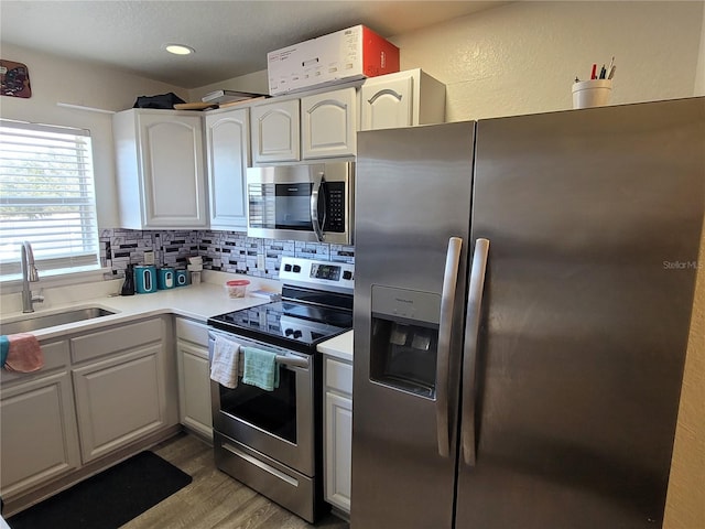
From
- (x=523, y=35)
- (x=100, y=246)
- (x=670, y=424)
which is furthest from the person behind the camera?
(x=100, y=246)

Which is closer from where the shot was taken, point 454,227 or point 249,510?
point 454,227

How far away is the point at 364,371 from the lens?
1425mm

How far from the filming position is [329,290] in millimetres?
2348

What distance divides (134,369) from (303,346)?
1.20 metres

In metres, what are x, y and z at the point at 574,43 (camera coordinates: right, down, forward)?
(0.93, -0.93, 1.68)

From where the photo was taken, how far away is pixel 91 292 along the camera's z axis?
8.72 feet

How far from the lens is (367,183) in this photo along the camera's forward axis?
52.6 inches

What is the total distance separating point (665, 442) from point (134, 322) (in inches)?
95.1

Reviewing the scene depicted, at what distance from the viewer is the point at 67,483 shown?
213 cm

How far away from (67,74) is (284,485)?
8.95ft

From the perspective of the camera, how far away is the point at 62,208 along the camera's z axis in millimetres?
2525

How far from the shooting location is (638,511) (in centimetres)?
101

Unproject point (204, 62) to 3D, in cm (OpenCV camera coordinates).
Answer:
(-93, -127, 250)

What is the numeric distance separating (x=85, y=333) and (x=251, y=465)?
1.11m

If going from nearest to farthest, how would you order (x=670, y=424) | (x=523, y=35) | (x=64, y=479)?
(x=670, y=424), (x=523, y=35), (x=64, y=479)

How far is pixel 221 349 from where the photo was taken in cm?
206

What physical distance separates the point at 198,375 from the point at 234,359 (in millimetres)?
539

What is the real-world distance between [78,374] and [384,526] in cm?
171

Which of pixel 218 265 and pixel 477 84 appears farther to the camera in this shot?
pixel 218 265

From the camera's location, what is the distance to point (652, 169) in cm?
90

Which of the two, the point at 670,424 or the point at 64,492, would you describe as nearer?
the point at 670,424

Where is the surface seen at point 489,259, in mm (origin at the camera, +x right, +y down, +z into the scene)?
(383, -14, 1115)
